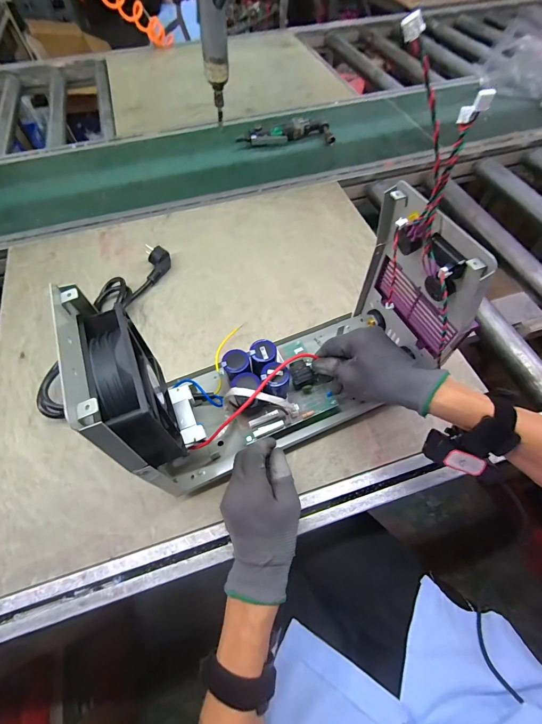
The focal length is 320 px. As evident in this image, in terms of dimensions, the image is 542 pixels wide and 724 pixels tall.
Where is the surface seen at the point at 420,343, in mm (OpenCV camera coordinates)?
(194, -24, 413)

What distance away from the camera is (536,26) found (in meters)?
0.915

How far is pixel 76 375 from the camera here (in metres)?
0.229

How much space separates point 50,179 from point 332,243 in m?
0.687

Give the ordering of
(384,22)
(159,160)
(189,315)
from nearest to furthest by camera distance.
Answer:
(189,315), (159,160), (384,22)

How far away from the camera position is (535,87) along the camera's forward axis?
0.960 metres

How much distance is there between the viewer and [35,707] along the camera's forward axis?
564 mm

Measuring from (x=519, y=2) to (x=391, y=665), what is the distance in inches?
96.62

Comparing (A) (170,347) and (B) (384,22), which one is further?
(B) (384,22)

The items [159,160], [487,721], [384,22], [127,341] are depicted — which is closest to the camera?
[127,341]

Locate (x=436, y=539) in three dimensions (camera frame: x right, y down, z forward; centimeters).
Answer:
(54.1, 58.2, 104.7)

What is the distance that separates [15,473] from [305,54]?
5.068 ft

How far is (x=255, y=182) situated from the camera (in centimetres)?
77.6

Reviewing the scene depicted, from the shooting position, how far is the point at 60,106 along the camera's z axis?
1.052m

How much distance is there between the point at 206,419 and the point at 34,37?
8.765 feet

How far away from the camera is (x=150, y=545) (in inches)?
14.82

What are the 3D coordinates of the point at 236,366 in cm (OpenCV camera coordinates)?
(-4.3, 0.6, 39.2)

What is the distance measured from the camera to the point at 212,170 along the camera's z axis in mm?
780

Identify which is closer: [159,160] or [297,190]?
[297,190]

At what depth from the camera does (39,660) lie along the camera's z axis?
580 mm

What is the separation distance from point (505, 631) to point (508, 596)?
782 millimetres

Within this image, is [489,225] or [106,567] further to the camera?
[489,225]

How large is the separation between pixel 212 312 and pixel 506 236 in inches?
24.46
